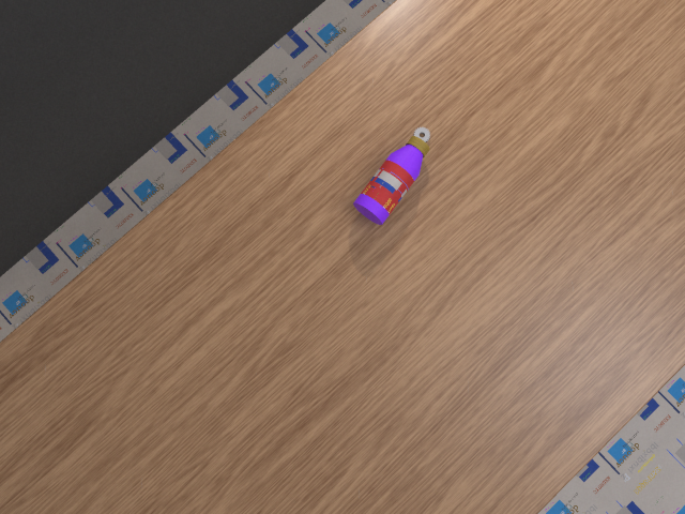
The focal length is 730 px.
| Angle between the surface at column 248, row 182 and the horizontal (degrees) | 0 |
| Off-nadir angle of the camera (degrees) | 10 |
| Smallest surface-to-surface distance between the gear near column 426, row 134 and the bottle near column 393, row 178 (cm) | 0.6 |
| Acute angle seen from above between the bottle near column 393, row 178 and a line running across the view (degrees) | 54 |
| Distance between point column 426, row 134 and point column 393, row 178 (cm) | 9.6 |
